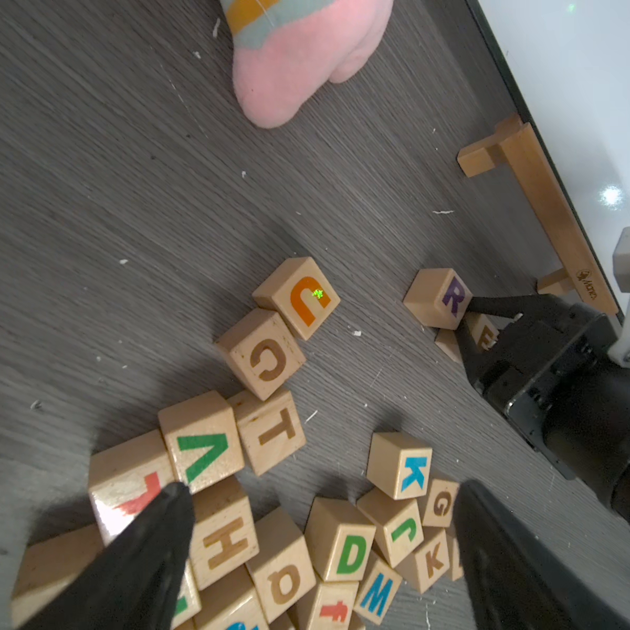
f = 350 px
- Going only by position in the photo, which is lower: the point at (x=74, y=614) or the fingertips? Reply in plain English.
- The point at (x=74, y=614) is lower in the photo.
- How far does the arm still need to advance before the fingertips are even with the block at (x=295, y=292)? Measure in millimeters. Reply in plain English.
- The approach depth from the fingertips to the block at (x=295, y=292) is about 95 mm.
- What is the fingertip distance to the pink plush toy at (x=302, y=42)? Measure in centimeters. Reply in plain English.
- Measured at the fingertips, my distance to the pink plush toy at (x=302, y=42) is 15.6 cm.
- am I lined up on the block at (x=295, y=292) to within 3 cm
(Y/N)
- Y.
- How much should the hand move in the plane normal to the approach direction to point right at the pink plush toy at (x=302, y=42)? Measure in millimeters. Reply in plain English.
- To center the pink plush toy at (x=302, y=42) on the tool axis, the gripper moves 5 mm to the left and 112 mm up.
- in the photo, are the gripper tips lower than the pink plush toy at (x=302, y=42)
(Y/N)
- Y.
